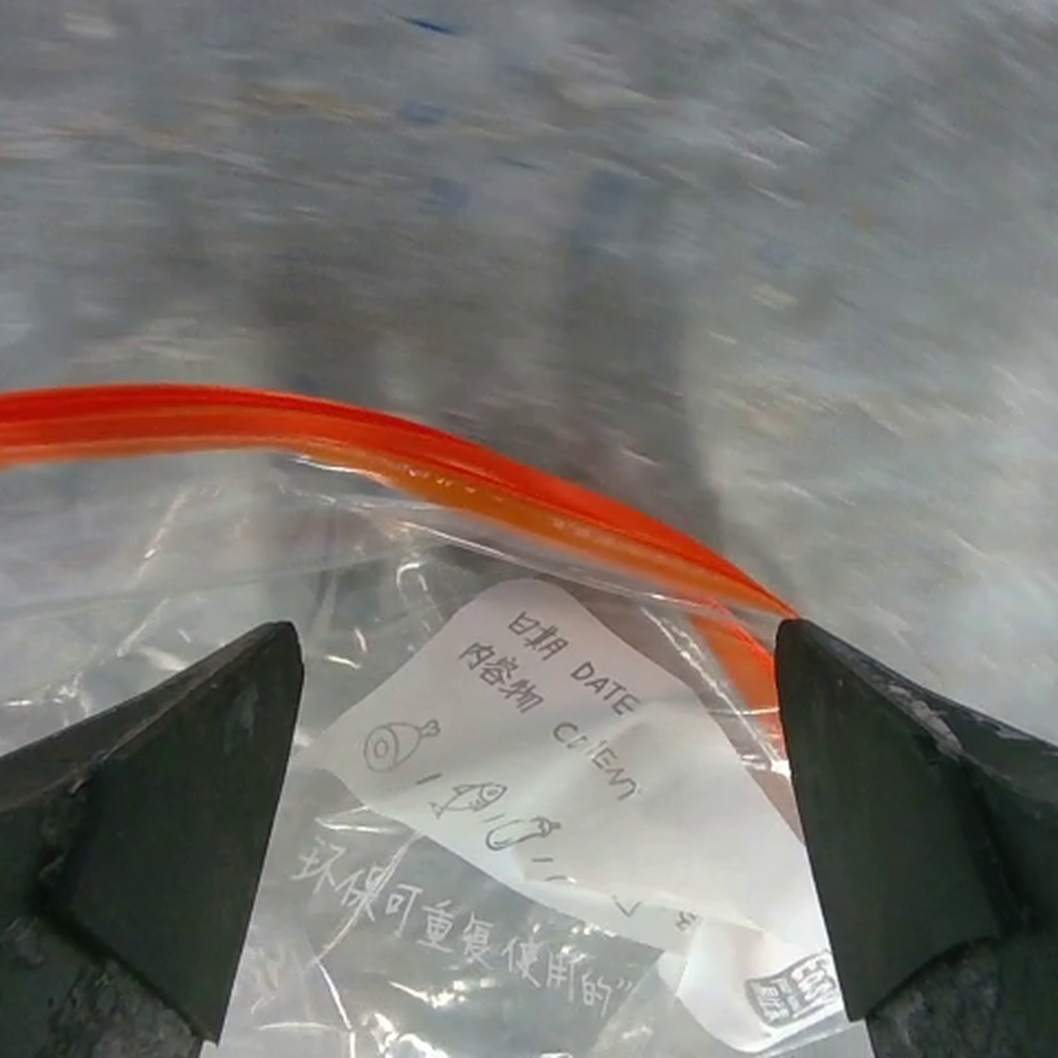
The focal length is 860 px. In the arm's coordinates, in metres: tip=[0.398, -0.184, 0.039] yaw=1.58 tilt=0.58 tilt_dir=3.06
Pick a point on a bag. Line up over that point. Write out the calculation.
Bag: at (536, 849)
Spot straight below the gripper: (530, 612)
Error right in the picture ≈ 0.001 m
Error up in the picture ≈ -0.046 m
Picture right, in the arm's axes = (cos(yaw), sin(yaw)) = (cos(1.58), sin(1.58)) = (-0.009, 1.000)
Picture up, in the arm's axes = (-sin(yaw), cos(yaw)) = (-1.000, -0.009)
Move = error right · picture right + error up · picture up = 0.001 · (-0.009, 1.000) + (-0.046) · (-1.000, -0.009) = (0.046, 0.001) m
Goal = tip + move = (0.398, -0.184) + (0.046, 0.001) = (0.444, -0.183) m
Length of the move = √(0.046² + 0.001²) = 0.046 m
Lined up to begin with (within 0.02 m)? 0.046 ≥ 0.02, so no
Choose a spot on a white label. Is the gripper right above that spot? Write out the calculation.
White label: at (525, 743)
Spot straight below the gripper: (530, 612)
Error right in the picture ≈ -0.001 m
Error up in the picture ≈ -0.024 m
Picture right, in the arm's axes = (cos(yaw), sin(yaw)) = (cos(1.58), sin(1.58)) = (-0.009, 1.000)
Picture up, in the arm's axes = (-sin(yaw), cos(yaw)) = (-1.000, -0.009)
Move = error right · picture right + error up · picture up = -0.001 · (-0.009, 1.000) + (-0.024) · (-1.000, -0.009) = (0.024, -0.001) m
Goal = tip + move = (0.398, -0.184) + (0.024, -0.001) = (0.422, -0.185) m
Length of the move = √(0.024² + (-0.001)²) = 0.024 m
Lined up (within 0.02 m)? 0.024 ≥ 0.02, so no
